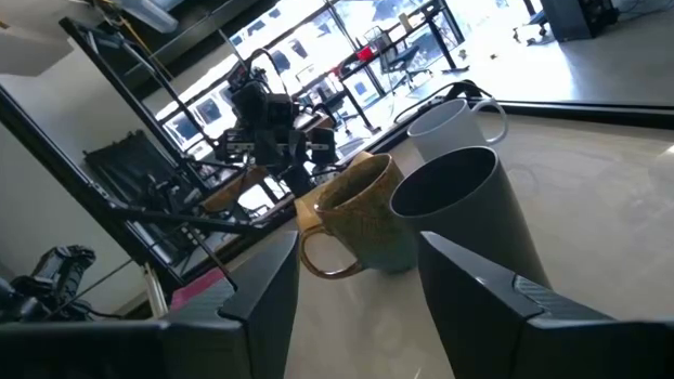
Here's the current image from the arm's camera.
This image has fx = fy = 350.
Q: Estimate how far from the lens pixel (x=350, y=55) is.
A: 389.0 cm.
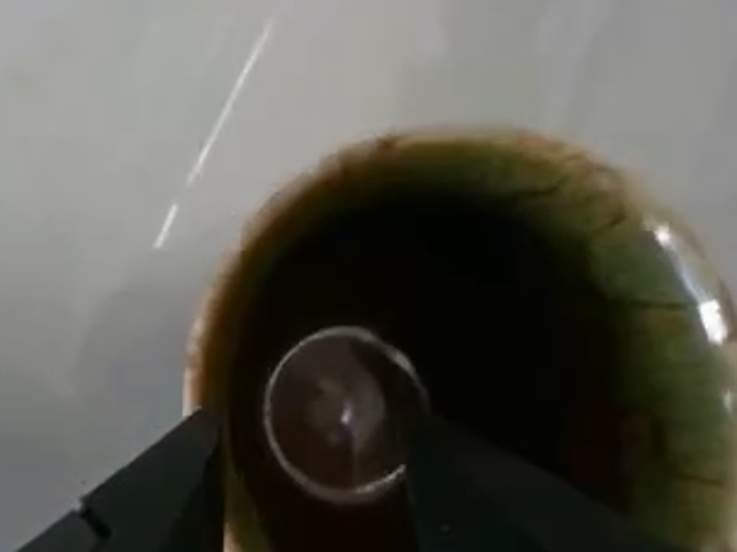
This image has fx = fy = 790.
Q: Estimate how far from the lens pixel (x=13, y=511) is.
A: 23.8 cm.
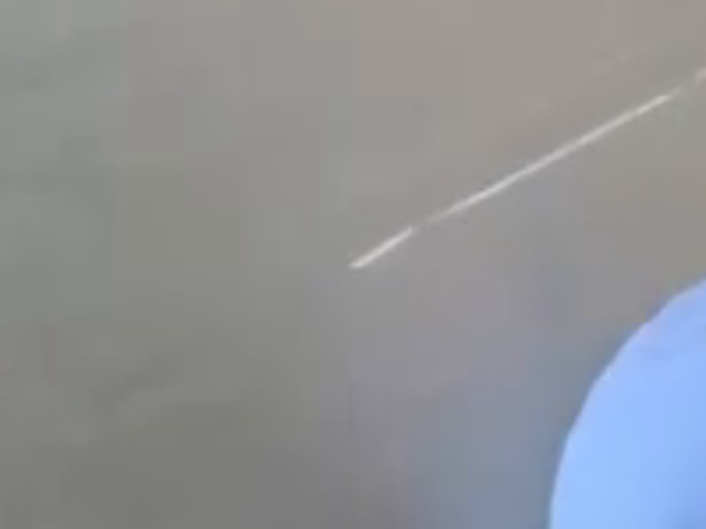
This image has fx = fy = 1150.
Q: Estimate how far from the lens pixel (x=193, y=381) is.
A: 17.9 cm.
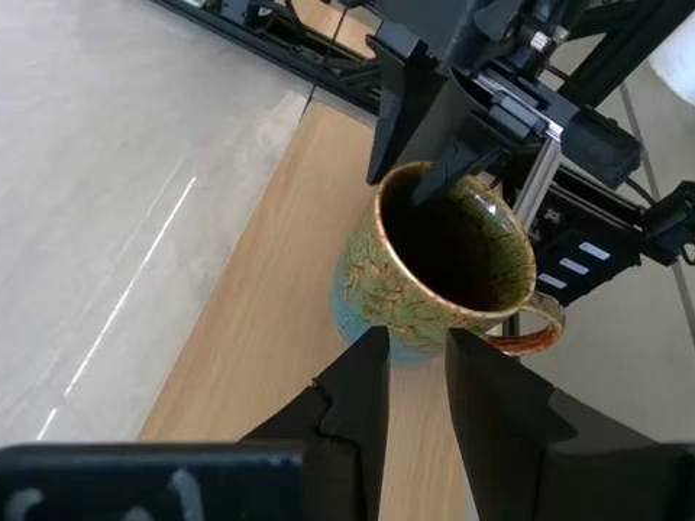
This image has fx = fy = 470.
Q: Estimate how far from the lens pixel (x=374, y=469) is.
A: 6.7 cm.
